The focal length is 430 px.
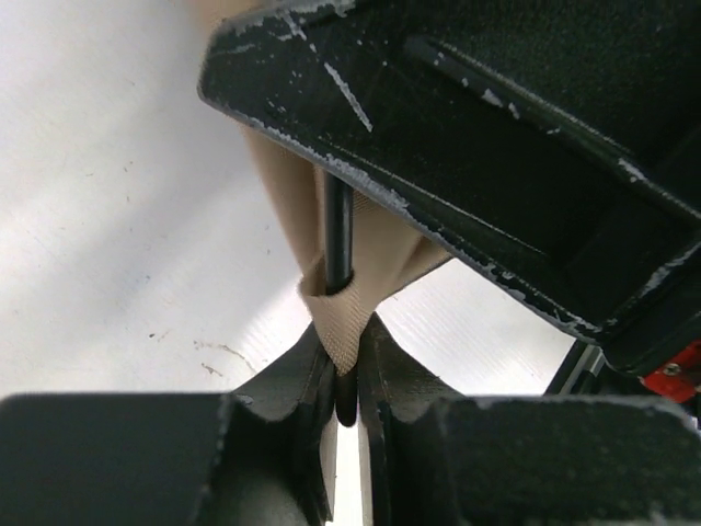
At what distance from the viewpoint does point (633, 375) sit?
70 mm

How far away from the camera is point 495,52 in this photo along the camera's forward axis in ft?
0.218

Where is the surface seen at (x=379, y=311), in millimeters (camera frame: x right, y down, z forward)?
(19, 31, 322)

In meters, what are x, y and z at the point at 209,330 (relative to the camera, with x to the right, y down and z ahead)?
(-0.092, 0.039, 0.275)

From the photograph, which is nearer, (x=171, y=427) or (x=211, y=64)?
(x=171, y=427)

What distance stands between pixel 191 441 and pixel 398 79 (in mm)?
61

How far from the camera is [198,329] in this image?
10.74 inches

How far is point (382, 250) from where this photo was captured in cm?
12.3

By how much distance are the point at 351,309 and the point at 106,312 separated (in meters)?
0.205

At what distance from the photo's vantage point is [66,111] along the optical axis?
0.831 ft

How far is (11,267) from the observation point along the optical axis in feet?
0.775

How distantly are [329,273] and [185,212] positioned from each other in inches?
7.87

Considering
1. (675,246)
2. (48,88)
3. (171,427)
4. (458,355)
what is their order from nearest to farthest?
(171,427), (675,246), (48,88), (458,355)

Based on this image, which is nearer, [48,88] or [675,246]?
[675,246]

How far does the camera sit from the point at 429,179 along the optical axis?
78 mm

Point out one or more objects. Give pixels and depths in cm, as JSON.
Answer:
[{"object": "black pole", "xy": [338, 230], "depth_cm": 10.2}]

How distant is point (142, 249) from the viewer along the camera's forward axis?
264 mm

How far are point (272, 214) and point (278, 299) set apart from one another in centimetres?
5.9
